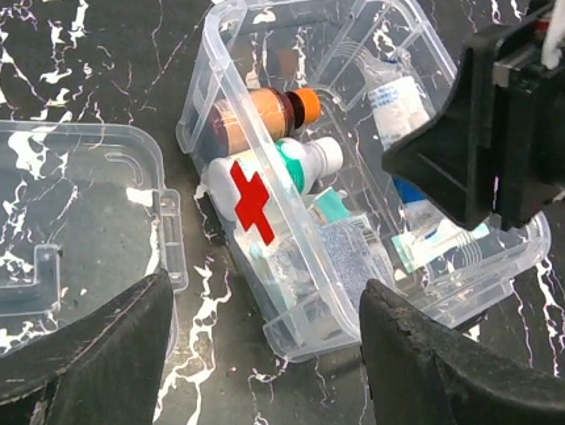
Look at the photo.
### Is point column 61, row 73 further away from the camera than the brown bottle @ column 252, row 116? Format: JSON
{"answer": true}

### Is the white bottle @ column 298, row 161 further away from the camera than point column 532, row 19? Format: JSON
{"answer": true}

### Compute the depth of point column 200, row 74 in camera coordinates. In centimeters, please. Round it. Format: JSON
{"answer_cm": 33}

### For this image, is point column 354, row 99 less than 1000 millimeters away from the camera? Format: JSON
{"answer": true}

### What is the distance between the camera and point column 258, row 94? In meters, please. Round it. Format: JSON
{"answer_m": 0.38}

